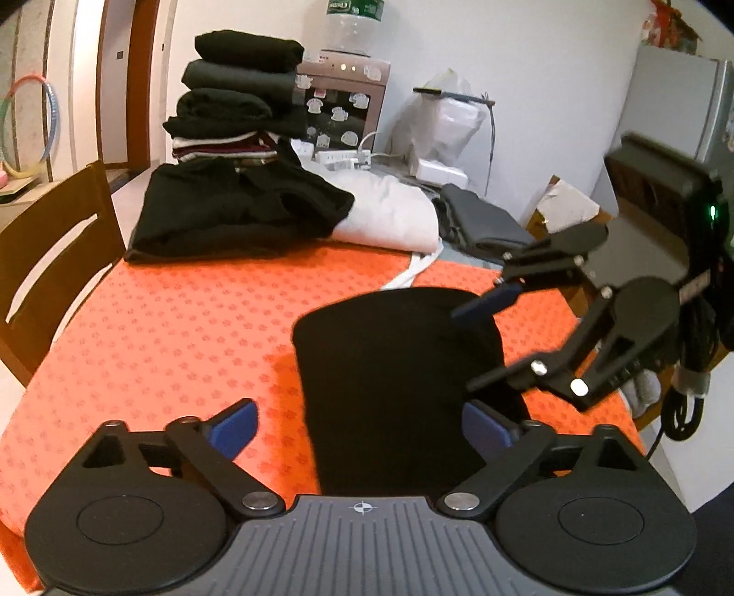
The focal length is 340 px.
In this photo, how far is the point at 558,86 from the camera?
0.956 meters

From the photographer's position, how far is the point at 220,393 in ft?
1.016

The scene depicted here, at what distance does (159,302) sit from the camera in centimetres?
37.9

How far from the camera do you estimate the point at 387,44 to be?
2.954 ft

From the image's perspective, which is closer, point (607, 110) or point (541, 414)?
point (541, 414)

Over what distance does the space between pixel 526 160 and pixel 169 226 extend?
1.304m

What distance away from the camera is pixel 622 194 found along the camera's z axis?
17.5cm

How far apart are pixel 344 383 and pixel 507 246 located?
48.7 centimetres

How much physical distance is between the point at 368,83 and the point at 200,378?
0.907 meters

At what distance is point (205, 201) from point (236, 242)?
0.258 ft

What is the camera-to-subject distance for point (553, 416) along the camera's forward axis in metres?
0.365

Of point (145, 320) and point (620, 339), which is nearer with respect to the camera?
point (620, 339)

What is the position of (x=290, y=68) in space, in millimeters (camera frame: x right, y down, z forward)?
(-130, -449, 495)

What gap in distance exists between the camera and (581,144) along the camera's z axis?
1.103 meters

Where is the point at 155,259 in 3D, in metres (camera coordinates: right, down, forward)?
(-0.300, -0.082, 0.431)

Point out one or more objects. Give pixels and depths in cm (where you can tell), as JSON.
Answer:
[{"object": "desk", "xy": [174, 330], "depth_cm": 35.4}, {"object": "wooden chair", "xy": [50, 256]}, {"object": "folded black garment", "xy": [394, 390]}, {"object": "spread black garment", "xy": [239, 215], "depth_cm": 44.3}]

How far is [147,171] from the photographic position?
279.0 centimetres

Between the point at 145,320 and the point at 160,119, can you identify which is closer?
the point at 145,320
